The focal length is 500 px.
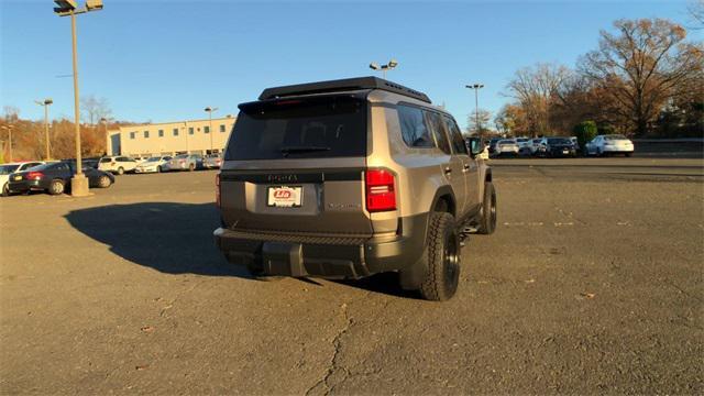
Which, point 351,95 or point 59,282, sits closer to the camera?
point 351,95

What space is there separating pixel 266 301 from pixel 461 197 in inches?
94.5

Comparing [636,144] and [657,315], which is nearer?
[657,315]

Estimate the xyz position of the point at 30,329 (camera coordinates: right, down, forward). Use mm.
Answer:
(-2797, 1143, 4371)

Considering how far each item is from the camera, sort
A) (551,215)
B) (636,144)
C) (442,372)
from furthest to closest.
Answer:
(636,144) > (551,215) > (442,372)

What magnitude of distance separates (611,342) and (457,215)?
1999 mm

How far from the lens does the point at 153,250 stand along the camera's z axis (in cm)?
757

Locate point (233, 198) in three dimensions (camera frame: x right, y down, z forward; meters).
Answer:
(-1.05, 0.00, 4.45)

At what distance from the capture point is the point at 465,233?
7453 millimetres

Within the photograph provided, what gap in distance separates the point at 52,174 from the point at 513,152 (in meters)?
33.3

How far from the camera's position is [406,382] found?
10.5 ft

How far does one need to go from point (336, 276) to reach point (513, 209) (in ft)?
24.7

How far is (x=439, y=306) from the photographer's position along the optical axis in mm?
4539

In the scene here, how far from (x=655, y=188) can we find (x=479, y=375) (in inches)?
492

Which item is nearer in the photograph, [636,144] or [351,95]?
[351,95]

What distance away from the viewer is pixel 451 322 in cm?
414

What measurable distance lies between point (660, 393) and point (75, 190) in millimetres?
18923

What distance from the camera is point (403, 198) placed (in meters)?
3.92

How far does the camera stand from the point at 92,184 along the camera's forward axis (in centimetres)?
2180

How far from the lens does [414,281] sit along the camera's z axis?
433cm

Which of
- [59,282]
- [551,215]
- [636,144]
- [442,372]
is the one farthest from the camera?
[636,144]

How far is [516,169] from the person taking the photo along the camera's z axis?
78.1 ft

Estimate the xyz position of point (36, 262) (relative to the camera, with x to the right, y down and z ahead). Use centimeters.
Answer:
(-444, 91, 708)
